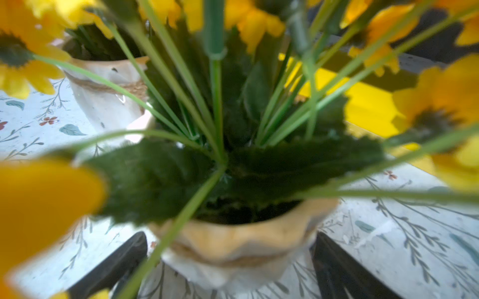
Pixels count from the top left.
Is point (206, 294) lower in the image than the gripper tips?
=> yes
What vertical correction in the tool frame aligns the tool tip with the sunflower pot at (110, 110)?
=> 5.2 cm up
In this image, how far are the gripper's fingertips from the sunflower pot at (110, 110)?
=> about 13.3 cm
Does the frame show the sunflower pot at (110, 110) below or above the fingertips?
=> above
